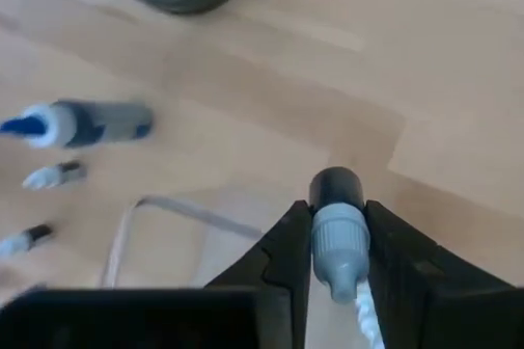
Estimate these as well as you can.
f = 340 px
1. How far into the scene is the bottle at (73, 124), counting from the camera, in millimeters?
226 millimeters
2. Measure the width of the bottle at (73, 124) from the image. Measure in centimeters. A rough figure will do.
3 centimeters
